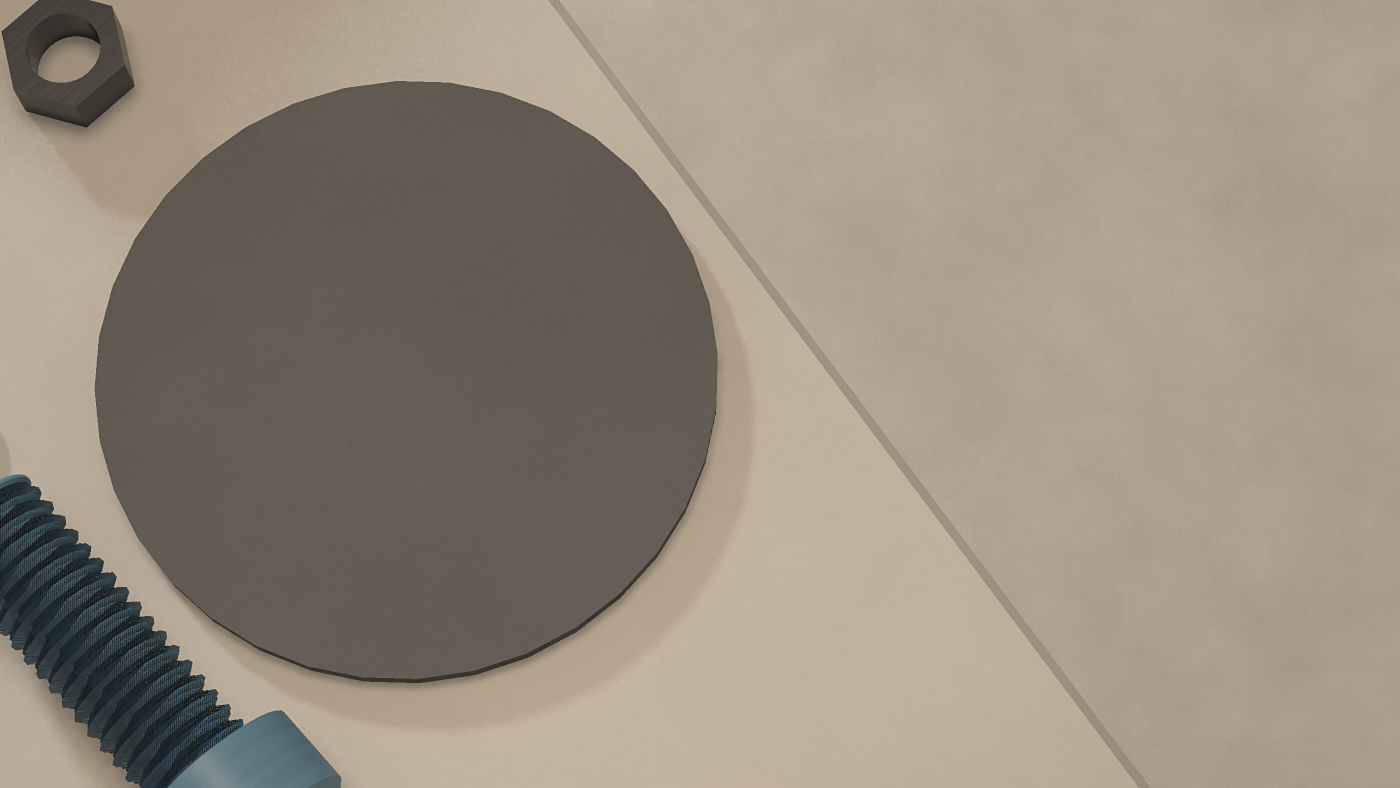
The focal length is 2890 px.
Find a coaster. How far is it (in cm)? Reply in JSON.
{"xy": [406, 381], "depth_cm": 48.4}
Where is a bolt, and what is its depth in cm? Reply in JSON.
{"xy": [129, 667], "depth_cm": 45.2}
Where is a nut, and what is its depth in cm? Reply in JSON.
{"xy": [82, 91], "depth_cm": 49.1}
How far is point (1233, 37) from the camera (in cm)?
117.7
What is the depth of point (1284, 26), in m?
1.178
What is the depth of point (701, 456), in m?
0.482
